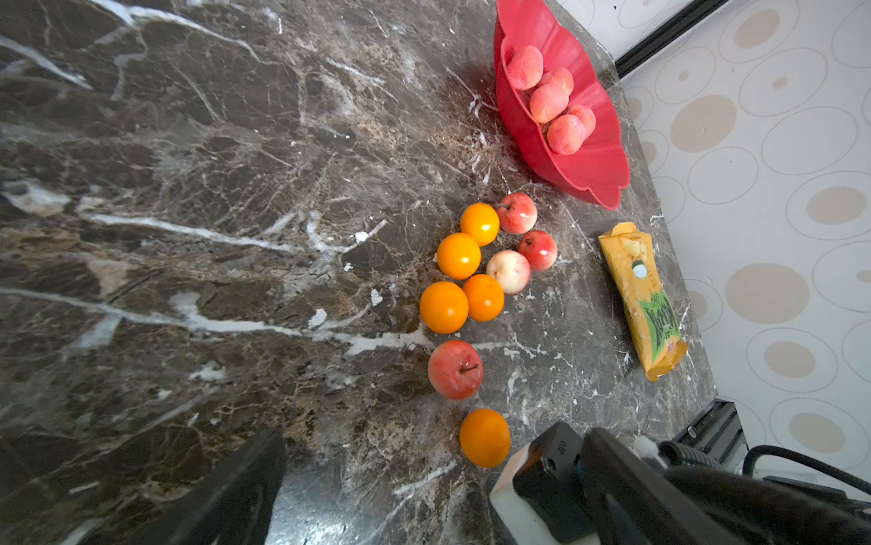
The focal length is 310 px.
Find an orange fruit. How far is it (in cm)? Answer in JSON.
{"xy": [485, 438], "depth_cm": 19.1}
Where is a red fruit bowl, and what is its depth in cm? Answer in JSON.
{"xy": [593, 174], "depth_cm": 40.4}
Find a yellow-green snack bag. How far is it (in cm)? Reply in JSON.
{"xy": [646, 301], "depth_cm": 40.6}
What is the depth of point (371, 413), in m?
0.179
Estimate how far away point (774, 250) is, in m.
0.554
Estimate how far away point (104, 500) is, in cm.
11.3
